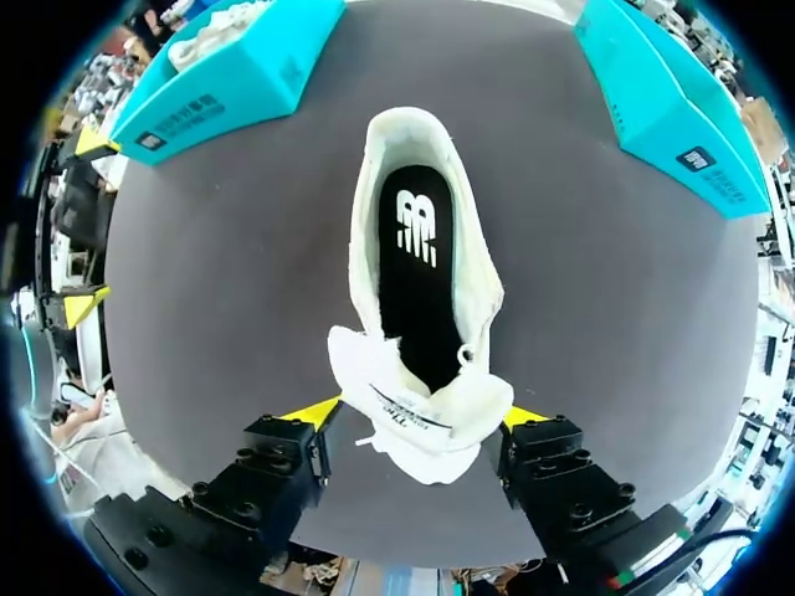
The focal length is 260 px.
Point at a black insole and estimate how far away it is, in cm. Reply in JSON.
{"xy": [415, 201], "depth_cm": 18.6}
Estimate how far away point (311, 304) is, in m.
0.24
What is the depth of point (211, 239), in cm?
24.5
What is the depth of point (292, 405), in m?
0.25
